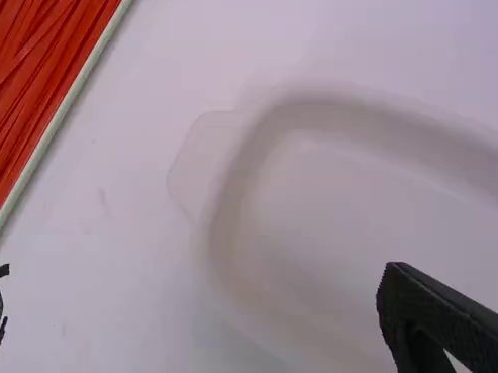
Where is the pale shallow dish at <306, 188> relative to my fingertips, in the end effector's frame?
right by 0.071 m; down by 0.061 m; forward by 0.139 m

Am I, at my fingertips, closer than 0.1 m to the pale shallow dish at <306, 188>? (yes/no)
no

